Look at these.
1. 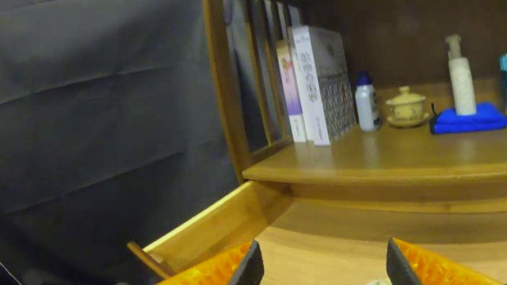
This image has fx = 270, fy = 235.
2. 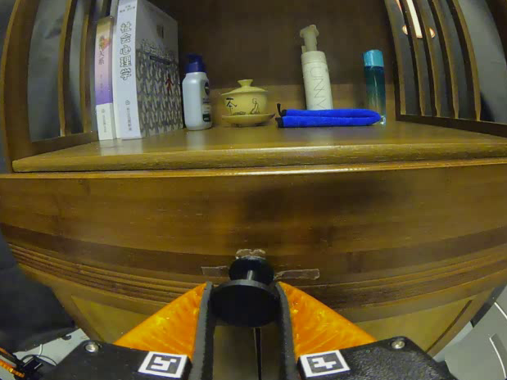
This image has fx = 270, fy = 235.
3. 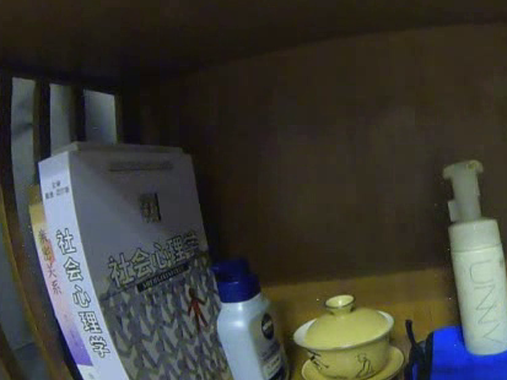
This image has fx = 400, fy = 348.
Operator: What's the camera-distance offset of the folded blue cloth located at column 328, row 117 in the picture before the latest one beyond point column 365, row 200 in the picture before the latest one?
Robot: 193 millimeters
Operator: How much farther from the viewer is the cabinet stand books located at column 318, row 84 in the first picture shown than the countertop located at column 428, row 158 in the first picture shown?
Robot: 161 millimeters
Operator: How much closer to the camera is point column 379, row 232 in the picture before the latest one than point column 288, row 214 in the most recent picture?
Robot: 260 millimeters
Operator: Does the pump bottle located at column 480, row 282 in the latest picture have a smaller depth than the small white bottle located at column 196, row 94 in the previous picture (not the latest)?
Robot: yep
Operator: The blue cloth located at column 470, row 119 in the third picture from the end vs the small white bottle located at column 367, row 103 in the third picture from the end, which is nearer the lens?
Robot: the blue cloth
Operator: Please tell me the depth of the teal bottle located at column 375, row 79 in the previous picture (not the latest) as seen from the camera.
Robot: 371 millimeters
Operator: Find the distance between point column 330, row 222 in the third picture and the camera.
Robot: 390 millimeters
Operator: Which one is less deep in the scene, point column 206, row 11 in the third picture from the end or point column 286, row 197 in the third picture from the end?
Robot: point column 206, row 11 in the third picture from the end
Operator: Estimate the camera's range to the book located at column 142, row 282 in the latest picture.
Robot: 285 millimeters
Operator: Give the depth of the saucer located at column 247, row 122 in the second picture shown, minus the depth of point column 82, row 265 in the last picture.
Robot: 143 millimeters
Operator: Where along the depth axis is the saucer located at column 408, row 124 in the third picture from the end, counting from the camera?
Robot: 436 millimeters
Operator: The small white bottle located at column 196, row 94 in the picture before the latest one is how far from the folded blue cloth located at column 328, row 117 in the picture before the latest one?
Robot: 197 millimeters
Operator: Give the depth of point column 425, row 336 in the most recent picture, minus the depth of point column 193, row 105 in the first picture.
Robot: -662 millimeters
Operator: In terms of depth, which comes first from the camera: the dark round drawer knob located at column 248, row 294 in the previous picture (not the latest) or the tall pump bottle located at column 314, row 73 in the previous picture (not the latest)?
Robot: the dark round drawer knob
